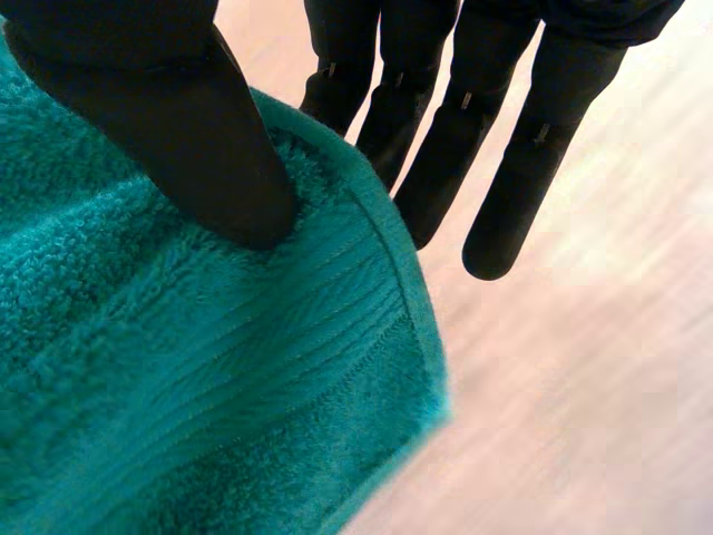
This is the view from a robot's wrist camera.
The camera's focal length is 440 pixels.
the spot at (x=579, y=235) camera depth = 52cm.
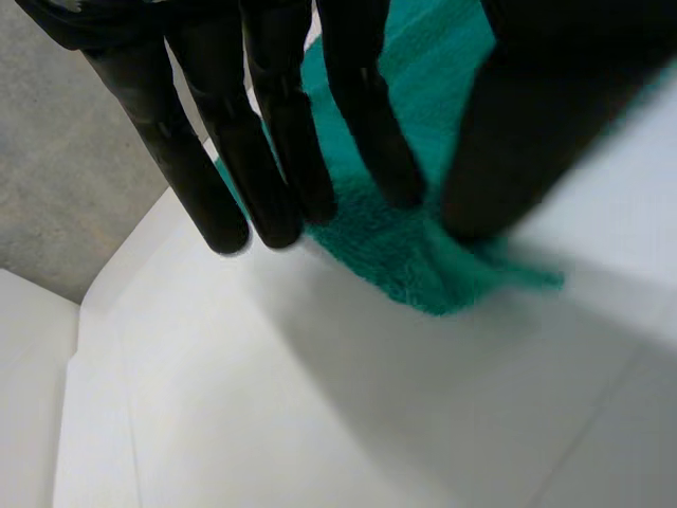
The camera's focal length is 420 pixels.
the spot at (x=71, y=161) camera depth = 49cm.
